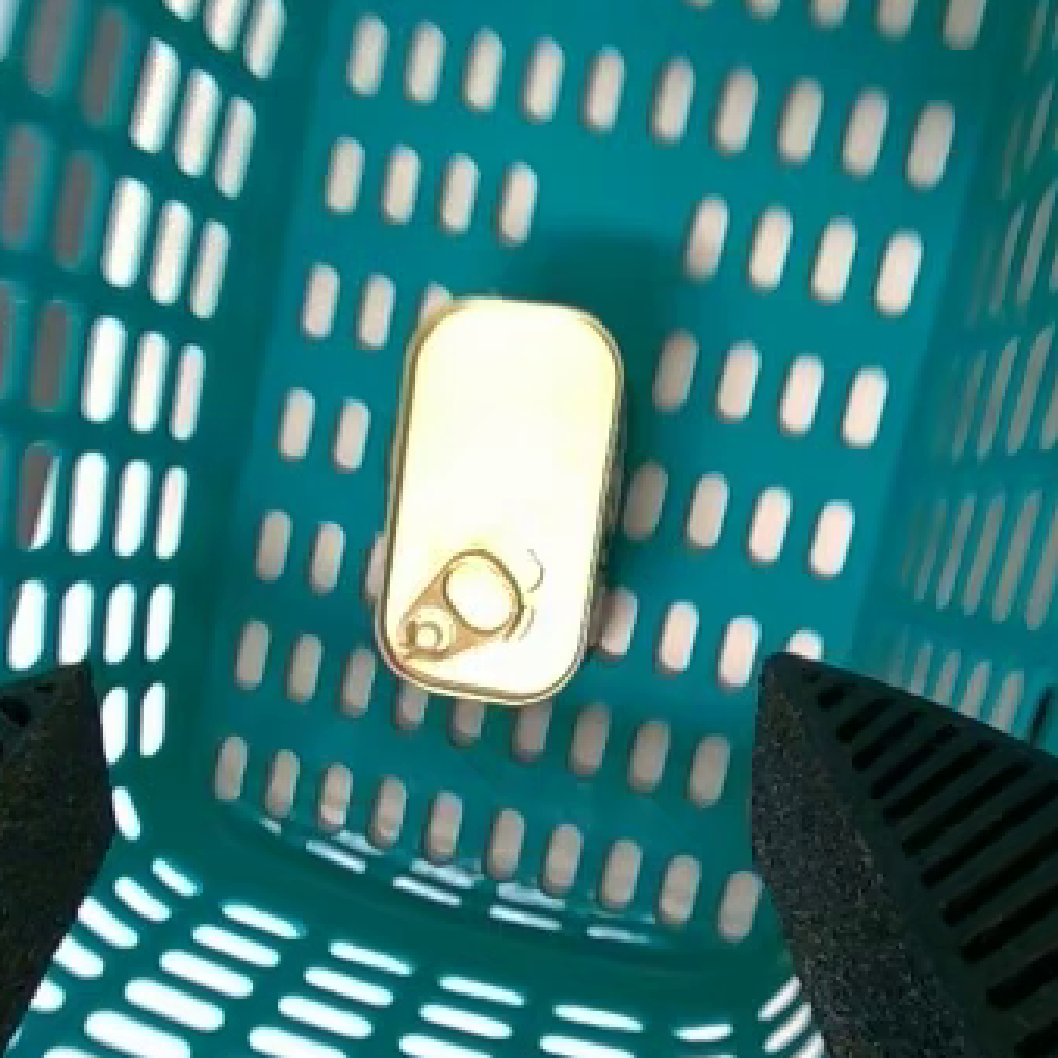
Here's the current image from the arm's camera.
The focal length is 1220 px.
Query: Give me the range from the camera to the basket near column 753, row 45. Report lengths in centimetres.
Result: 33.9cm
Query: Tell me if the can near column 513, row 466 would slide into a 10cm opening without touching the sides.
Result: Yep
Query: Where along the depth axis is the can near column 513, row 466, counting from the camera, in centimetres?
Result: 31.5cm
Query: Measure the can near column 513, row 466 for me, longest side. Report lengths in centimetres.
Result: 10.4cm
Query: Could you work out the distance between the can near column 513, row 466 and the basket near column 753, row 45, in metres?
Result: 0.142m
